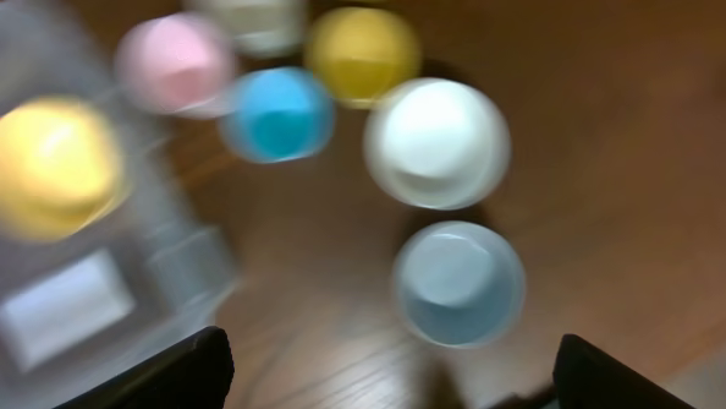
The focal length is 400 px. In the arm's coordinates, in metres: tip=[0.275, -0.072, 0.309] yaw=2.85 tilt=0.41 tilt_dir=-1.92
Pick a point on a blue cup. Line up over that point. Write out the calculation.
Blue cup: at (278, 127)
Spot straight below the gripper: (381, 247)
Offset right in the image ≈ -0.100 m
Offset up in the image ≈ 0.116 m
Image right, in the arm's axes = (cos(yaw), sin(yaw)) = (cos(2.85), sin(2.85)) = (-0.958, 0.287)
Image up, in the arm's axes = (-sin(yaw), cos(yaw)) = (-0.287, -0.958)
Move = offset right · image right + offset up · image up = -0.100 · (-0.958, 0.287) + 0.116 · (-0.287, -0.958) = (0.063, -0.140) m
New position = tip + move = (0.275, -0.072) + (0.063, -0.140) = (0.338, -0.212) m
Distance to move = √(0.063² + (-0.140)²) = 0.154 m
Lined up to begin with (within 0.02 m)? 0.154 ≥ 0.02, so no
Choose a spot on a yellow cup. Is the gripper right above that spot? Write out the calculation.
Yellow cup: at (64, 185)
Spot straight below the gripper: (381, 247)
Offset right in the image ≈ -0.317 m
Offset up in the image ≈ 0.061 m
Image right, in the arm's axes = (cos(yaw), sin(yaw)) = (cos(2.85), sin(2.85)) = (-0.958, 0.287)
Image up, in the arm's axes = (-sin(yaw), cos(yaw)) = (-0.287, -0.958)
Move = offset right · image right + offset up · image up = -0.317 · (-0.958, 0.287) + 0.061 · (-0.287, -0.958) = (0.286, -0.149) m
New position = tip + move = (0.275, -0.072) + (0.286, -0.149) = (0.561, -0.221) m
Distance to move = √(0.286² + (-0.149)²) = 0.322 m
Lined up (within 0.02 m)? 0.322 ≥ 0.02, so no
